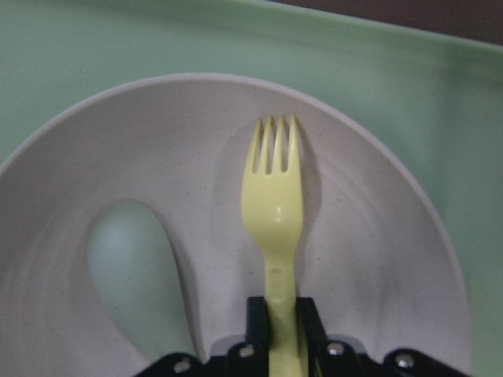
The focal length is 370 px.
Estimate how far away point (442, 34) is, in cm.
16.2
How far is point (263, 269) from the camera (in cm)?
16.6
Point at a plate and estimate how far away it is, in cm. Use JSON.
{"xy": [159, 141], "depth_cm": 16.4}
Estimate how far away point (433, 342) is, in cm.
15.3
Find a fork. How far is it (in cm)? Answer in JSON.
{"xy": [271, 192], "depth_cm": 15.0}
